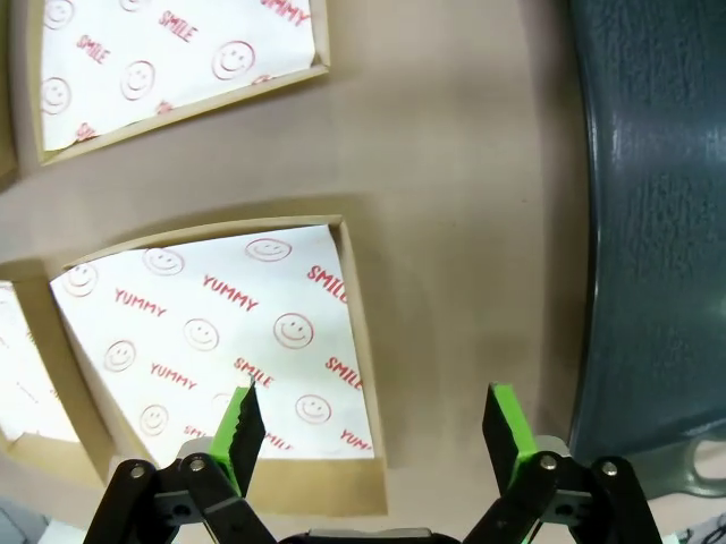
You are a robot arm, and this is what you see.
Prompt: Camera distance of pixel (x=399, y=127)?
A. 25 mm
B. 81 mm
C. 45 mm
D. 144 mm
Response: D

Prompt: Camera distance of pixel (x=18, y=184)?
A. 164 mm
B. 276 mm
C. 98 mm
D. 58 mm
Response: A

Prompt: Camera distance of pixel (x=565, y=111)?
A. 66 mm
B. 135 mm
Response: B

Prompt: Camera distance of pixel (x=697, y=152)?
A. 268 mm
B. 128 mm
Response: B

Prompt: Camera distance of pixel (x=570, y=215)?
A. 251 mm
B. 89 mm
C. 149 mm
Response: C

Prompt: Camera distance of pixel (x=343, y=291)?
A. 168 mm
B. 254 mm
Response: A

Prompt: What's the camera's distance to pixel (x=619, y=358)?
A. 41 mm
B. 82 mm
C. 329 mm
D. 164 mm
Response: D

